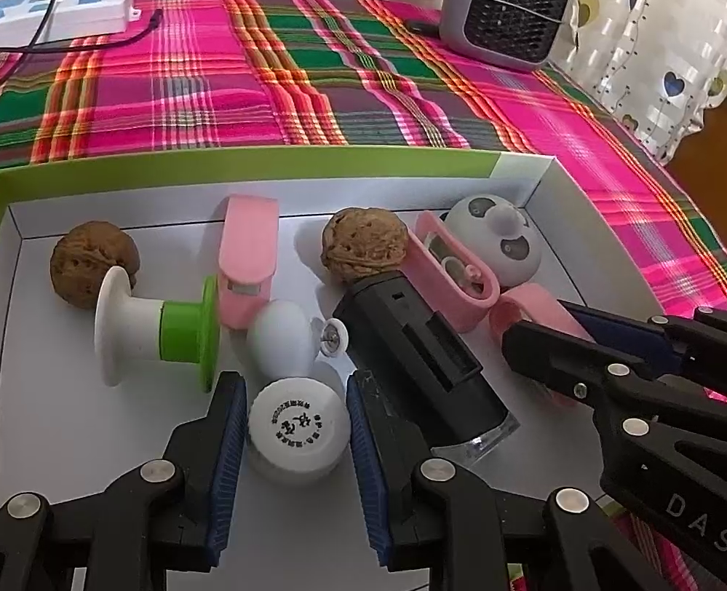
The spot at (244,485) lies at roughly 11.4 cm from the camera.
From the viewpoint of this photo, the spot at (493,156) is 18.3 cm away.
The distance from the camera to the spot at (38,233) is 13.5 cm.
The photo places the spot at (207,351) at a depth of 10.9 cm.
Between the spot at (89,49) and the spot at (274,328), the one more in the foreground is the spot at (274,328).
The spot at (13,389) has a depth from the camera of 10.4 cm.
